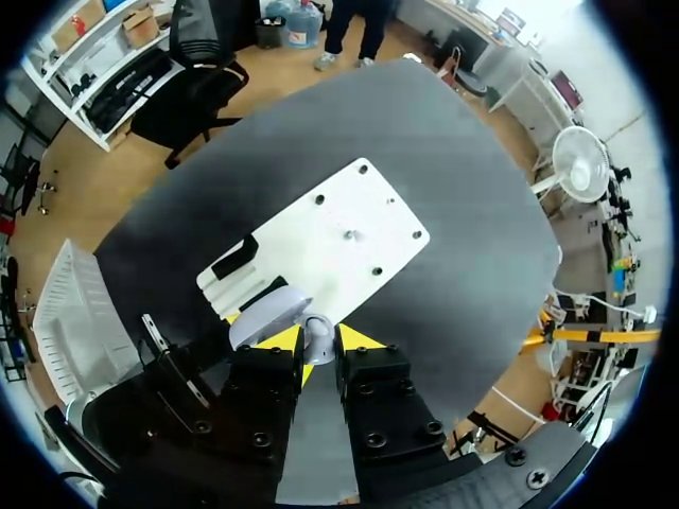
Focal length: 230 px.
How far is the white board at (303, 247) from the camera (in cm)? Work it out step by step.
Real size ~ 15.9 cm
Opposite edges: (278, 213), (351, 311)
Apparent size = sqrt((351 - 278)**2 + (311 - 213)**2) = 122 px
Distance from the camera = focal length * real size / apparent size = 230 * 15.9 / 122 = 30.0 cm
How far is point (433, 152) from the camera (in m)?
0.345
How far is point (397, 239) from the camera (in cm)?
30.2
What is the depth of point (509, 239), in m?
0.338
